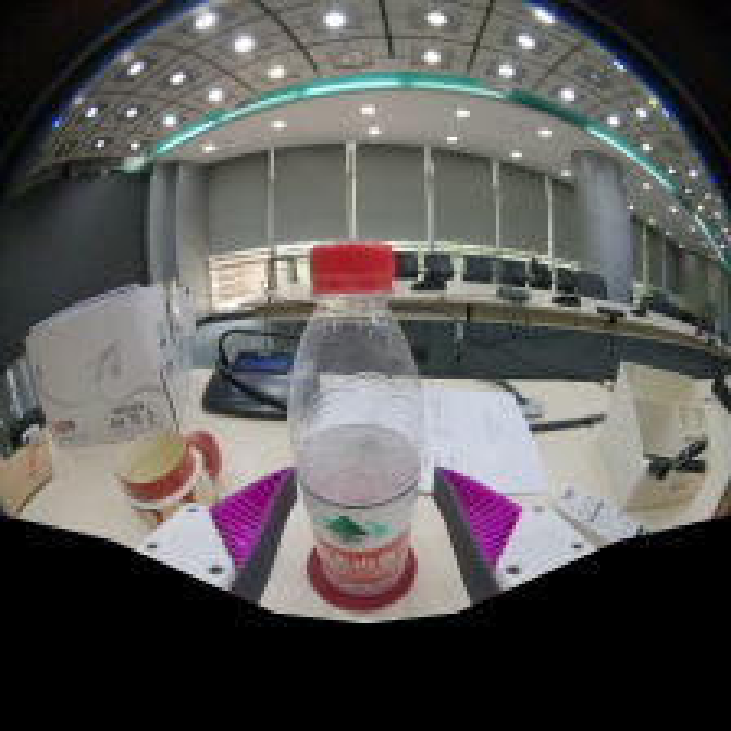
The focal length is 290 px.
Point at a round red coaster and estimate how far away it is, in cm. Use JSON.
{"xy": [318, 579], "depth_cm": 17.4}
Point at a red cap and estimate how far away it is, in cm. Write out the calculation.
Location: (341, 269)
Opposite edges: (311, 267), (393, 267)
Size in pixels = 393 - 311 = 82 px
True size ~ 2.9 cm
Depth = focal length * true size / size in pixels = 290 * 2.9 / 82 = 10.3 cm
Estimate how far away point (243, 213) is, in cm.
420.5
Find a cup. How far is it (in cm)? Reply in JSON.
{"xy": [158, 474], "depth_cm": 15.9}
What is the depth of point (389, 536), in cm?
12.6
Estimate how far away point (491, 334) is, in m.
1.673
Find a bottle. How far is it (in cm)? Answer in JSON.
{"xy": [357, 409], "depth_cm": 10.3}
